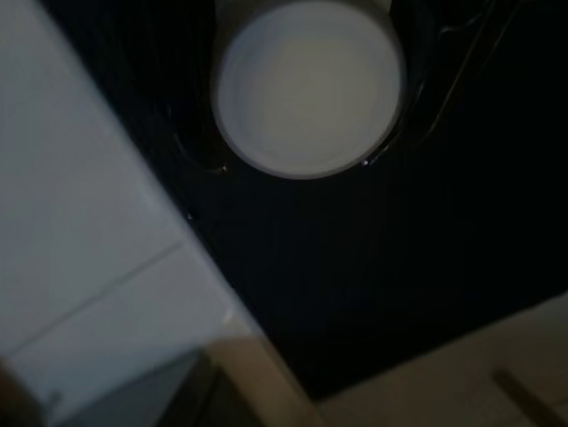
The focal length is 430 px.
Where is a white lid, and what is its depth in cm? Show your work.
Position in the image: (312, 76)
Opposite edges: (216, 88), (401, 88)
Apparent size = 401 - 216 = 185 px
Actual size: about 3.2 cm
Depth = focal length * actual size / apparent size = 430 * 3.2 / 185 = 7.4 cm
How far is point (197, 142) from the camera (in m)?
0.082
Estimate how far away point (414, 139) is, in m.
0.085
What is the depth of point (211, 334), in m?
0.909
